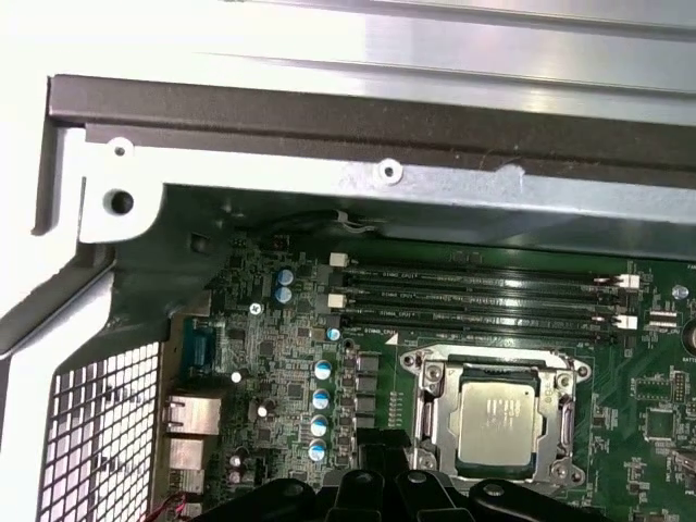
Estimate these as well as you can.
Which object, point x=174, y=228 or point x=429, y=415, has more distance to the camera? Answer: point x=429, y=415
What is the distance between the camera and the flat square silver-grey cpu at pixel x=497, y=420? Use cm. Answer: 22.0
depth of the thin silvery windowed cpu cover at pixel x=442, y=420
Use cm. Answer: 22.0
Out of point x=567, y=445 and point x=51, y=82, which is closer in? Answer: point x=51, y=82
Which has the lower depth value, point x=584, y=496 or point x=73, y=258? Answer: point x=73, y=258
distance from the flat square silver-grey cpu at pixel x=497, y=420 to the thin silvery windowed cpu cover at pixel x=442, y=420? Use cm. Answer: 2.9
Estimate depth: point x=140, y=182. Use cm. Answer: 8.0
